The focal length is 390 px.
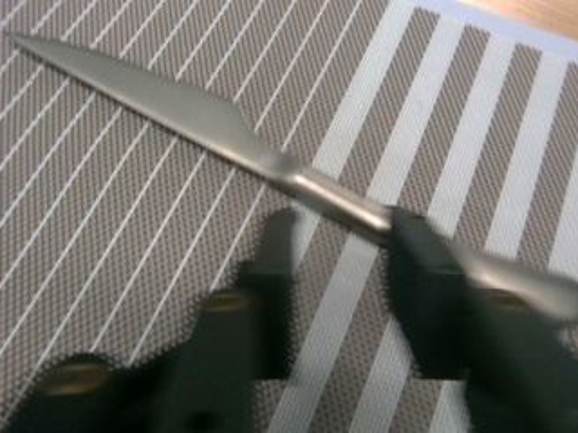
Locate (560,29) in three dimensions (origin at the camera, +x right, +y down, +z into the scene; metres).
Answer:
(0.136, -0.094, 0.189)

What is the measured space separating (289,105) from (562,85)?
0.111 metres

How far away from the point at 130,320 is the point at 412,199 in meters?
0.104

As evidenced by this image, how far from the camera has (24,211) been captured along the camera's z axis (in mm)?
139

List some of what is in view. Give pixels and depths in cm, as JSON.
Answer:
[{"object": "striped woven placemat", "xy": [102, 235], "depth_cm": 13.6}, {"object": "metal table knife", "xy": [194, 112], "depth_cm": 14.8}]

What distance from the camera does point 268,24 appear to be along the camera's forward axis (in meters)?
0.164

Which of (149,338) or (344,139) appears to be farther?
(344,139)

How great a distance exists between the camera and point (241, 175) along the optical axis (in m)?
0.143

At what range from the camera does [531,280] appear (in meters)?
0.126

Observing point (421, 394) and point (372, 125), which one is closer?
point (421, 394)

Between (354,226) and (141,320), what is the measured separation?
77 millimetres

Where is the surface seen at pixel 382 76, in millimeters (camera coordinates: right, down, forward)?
(37, -56, 156)

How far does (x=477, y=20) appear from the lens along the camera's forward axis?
0.165 meters

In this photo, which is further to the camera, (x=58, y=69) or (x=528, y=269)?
(x=58, y=69)

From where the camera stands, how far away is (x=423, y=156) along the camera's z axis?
14.4 centimetres

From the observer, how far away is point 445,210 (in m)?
0.138

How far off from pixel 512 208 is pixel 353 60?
0.084 m

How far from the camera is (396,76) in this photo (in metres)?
0.155
